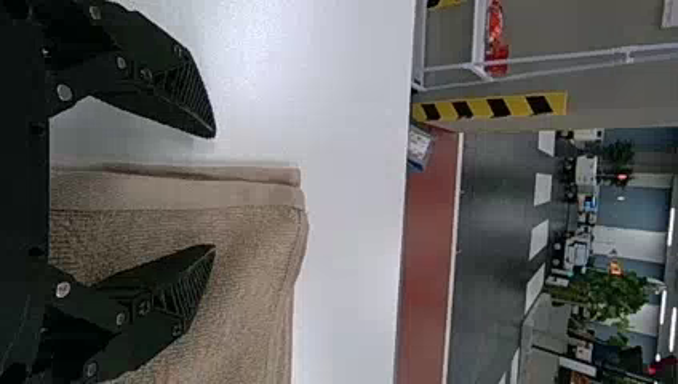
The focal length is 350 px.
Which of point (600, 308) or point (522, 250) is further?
point (600, 308)

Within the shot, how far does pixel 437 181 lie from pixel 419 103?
78.4 cm

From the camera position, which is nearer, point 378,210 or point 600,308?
point 378,210

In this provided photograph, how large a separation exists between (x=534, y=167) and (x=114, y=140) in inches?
250.34

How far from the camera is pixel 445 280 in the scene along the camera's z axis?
2.936m

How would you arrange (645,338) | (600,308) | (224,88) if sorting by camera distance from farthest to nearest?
(645,338)
(600,308)
(224,88)

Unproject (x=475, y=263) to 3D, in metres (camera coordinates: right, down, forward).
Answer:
(1.381, 0.735, 3.494)

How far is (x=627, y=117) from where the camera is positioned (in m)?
1.721

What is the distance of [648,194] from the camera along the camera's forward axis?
10527mm

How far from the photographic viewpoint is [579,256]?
7809 millimetres

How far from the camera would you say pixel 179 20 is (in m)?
0.185

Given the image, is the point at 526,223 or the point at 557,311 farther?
the point at 557,311

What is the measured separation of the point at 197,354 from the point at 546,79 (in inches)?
74.52

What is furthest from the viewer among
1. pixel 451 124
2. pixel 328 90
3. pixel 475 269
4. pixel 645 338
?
pixel 645 338

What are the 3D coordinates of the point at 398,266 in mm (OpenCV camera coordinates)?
(67, 86, 391)

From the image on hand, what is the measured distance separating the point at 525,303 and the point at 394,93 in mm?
6527

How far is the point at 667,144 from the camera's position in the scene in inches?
404.23

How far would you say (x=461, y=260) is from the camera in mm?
3152

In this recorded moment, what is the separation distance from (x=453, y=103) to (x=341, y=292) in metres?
1.827

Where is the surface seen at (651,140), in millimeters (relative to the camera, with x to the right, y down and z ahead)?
(9558, -1547, 10491)

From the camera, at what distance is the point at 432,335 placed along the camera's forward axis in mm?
2824

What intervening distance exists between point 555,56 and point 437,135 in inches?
47.53

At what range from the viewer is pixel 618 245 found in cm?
1092.0
